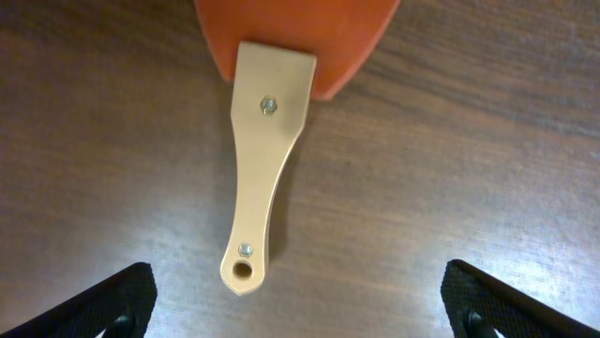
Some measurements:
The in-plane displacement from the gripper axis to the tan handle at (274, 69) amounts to 0.4 inches to the left and 2.1 inches up.
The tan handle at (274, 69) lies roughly 3.3 inches from the fingertips.
